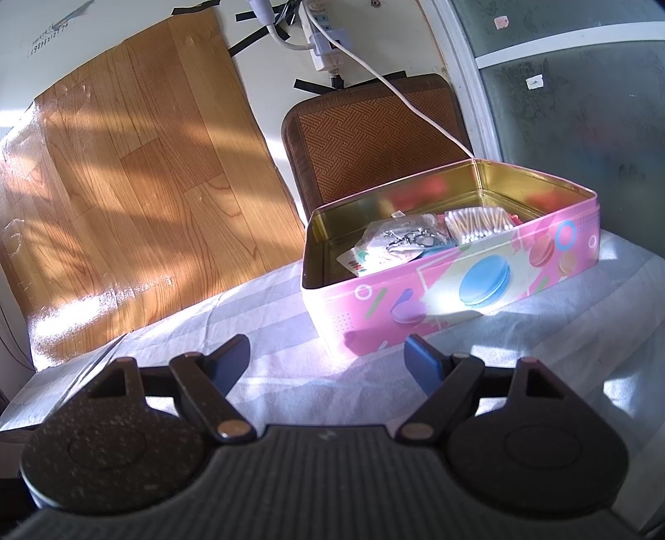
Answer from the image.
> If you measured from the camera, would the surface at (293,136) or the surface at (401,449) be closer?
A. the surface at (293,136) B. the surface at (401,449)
B.
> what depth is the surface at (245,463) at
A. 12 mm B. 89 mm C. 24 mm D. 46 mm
D.
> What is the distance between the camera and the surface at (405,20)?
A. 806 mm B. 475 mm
B.
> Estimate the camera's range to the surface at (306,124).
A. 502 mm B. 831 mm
A.
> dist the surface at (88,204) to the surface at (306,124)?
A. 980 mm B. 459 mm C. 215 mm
B.
